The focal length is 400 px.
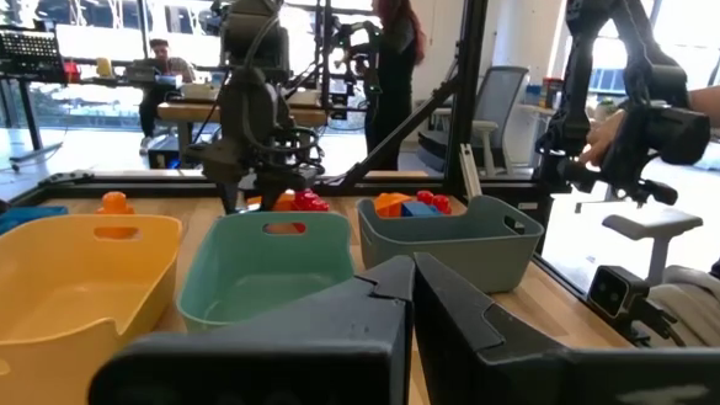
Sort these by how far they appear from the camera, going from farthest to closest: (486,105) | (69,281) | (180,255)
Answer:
1. (486,105)
2. (180,255)
3. (69,281)

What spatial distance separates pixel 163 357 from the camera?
0.036 metres

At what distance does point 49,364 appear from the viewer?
0.806 ft

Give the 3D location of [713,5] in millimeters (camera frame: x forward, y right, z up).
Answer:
(4219, 3899, 2175)

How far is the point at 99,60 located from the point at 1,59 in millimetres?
735

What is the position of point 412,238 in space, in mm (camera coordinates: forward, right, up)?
(549, 73, -49)

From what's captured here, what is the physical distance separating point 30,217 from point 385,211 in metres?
0.490

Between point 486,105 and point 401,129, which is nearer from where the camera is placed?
point 401,129

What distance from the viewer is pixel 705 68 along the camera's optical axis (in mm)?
4441

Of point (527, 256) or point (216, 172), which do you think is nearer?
point (527, 256)

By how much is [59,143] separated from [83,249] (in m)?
4.092

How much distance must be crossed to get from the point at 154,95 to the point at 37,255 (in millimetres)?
3477

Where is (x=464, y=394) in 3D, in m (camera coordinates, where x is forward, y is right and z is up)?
(0.062, 0.017, -0.030)

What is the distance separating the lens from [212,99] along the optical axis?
2.075m

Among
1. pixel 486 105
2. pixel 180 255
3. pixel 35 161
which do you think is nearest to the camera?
pixel 180 255

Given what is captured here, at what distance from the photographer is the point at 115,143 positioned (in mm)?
3795

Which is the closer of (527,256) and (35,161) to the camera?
(527,256)

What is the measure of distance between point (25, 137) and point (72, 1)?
4.335ft

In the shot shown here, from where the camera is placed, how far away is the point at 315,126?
6.927 feet

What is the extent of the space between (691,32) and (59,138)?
670.8cm

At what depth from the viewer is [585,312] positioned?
16.99 inches

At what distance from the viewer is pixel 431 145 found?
2676 millimetres

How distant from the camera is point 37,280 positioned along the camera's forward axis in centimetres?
39.3
